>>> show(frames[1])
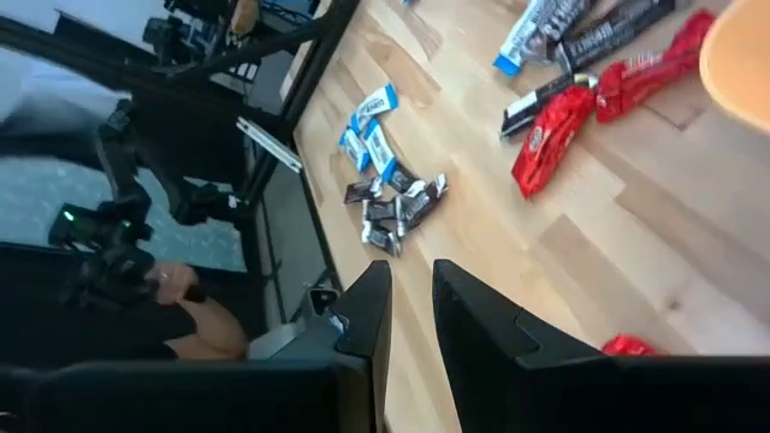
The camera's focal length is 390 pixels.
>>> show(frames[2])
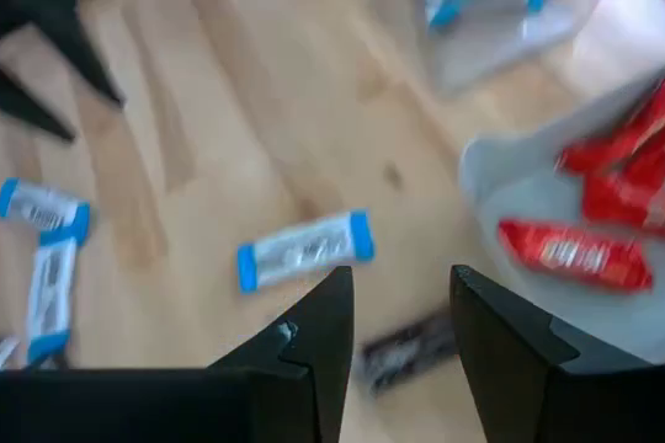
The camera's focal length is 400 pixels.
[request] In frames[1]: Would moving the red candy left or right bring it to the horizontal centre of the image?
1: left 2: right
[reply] 1: left
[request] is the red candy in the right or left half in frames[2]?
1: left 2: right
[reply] 2: right
